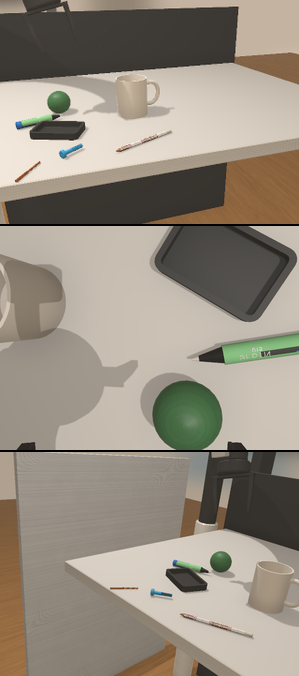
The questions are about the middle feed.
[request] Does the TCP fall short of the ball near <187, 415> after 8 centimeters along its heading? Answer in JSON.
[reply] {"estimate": true}
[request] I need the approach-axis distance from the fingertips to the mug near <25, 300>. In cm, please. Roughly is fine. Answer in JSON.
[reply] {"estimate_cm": 13}
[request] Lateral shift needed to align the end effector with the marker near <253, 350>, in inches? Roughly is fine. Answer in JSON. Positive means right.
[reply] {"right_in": 4}
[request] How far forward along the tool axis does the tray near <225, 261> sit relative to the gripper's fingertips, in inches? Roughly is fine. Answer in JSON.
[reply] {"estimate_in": 7}
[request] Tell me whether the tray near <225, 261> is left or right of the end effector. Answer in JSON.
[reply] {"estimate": "right"}
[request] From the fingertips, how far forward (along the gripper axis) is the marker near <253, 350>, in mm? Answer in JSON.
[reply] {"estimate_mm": 133}
